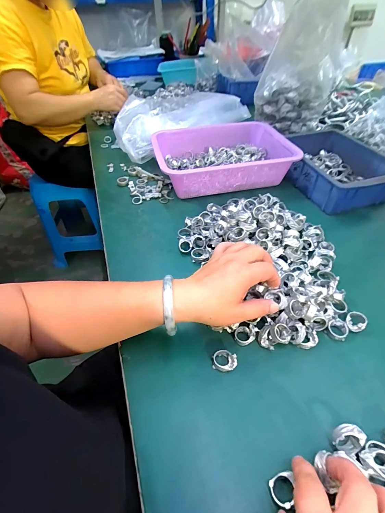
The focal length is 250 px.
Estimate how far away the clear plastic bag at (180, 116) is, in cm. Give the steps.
Edge pixels: (119, 148), (238, 97)
True size ≈ 36.7 cm
Size in the image = √((238 - 119)² + (148 - 97)²) = 129 px
Distance = focal length × true size / size in the image = 250 × 36.7 / 129 = 71.1 cm
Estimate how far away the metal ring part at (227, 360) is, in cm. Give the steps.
Edge pixels: (211, 361), (237, 361)
True size ≈ 3.1 cm
Size in the image = 237 - 211 = 26 px
Distance = focal length × true size / size in the image = 250 × 3.1 / 26 = 29.8 cm
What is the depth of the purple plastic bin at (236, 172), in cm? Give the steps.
Edge pixels: (159, 169), (302, 150)
True size ≈ 34.3 cm
Size in the image = √((302 - 159)² + (169 - 150)²) = 144 px
Distance = focal length × true size / size in the image = 250 × 34.3 / 144 = 59.5 cm
